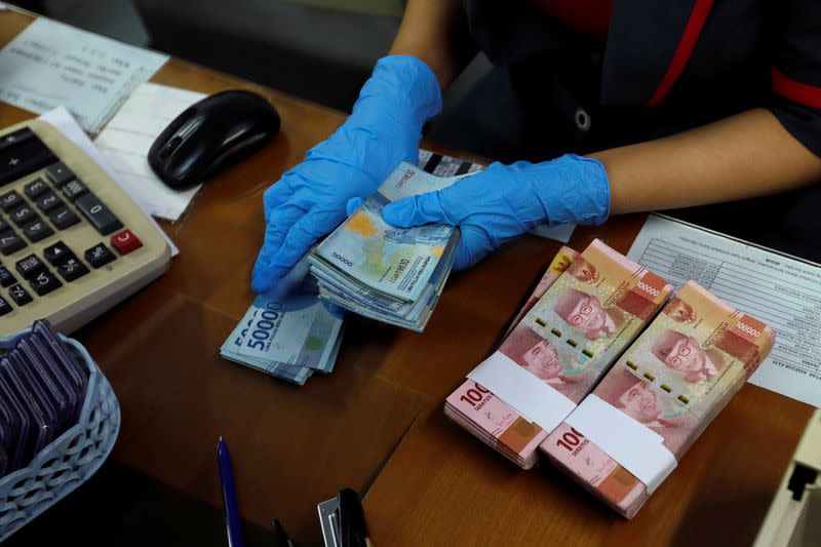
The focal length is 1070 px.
- How wide should I open the fingers to get around the blue 50000 rupiah banknote located at x=388, y=256?
A) 3.0 in
B) 7.6 in
C) 4.8 in
- A)
- The paper band around banknote bundle located at x=624, y=440 — how wide is it in reality?
A) 1.0 in
B) 1.5 in
- A)
- Do you know how wide the black computer mouse located at x=211, y=137 is?
A) 2.0 in
B) 4.3 in
C) 1.0 in
- A)
- Give me a length estimate for the paper band around banknote bundle located at x=624, y=440.
A) 4.0 in
B) 2.6 in
- B)
- Quick question, how long is the black computer mouse located at x=211, y=137?
A) 7.3 in
B) 3.9 in
C) 2.1 in
- B)
- Identify the one closer to the camera: the paper band around banknote bundle located at x=624, y=440 or the black computer mouse located at x=211, y=137.
A) the paper band around banknote bundle
B) the black computer mouse
- A)
